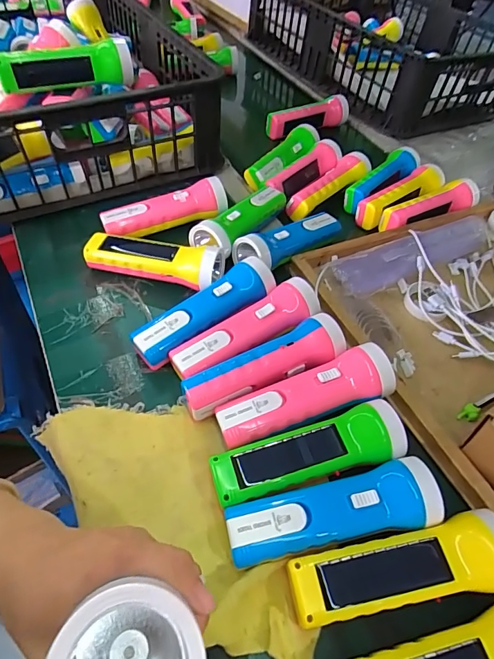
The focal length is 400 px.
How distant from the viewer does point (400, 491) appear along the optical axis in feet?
1.032

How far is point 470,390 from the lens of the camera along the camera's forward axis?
0.419m

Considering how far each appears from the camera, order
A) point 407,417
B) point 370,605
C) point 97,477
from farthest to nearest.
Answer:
point 407,417 → point 97,477 → point 370,605

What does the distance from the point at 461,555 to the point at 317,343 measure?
19.8 centimetres

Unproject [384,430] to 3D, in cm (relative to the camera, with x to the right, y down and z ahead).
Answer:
(11.7, 8.7, 34.6)

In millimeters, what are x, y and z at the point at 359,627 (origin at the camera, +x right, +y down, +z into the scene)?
(83, 220, 300)

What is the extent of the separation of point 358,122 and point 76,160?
0.549 metres

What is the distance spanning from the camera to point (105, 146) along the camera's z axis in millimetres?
531

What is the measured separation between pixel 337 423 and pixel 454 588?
0.137 metres

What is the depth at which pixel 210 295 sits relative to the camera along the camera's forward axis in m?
0.429

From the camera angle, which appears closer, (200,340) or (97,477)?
(97,477)

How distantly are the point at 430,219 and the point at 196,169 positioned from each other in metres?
0.356

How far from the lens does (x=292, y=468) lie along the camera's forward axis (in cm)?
32.6

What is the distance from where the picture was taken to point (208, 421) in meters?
0.382

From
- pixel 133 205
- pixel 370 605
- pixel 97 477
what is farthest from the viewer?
pixel 133 205

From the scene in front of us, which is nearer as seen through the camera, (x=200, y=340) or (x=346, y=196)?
(x=200, y=340)

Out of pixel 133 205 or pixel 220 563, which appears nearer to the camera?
pixel 220 563

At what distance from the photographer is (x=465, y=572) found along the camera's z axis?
282mm

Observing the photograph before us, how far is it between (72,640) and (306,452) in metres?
0.225

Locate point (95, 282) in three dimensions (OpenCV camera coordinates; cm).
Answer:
(-18.1, -5.6, 48.6)

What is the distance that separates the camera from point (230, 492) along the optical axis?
31.7cm

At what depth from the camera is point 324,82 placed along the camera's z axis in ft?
2.898

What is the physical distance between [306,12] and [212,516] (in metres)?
0.963
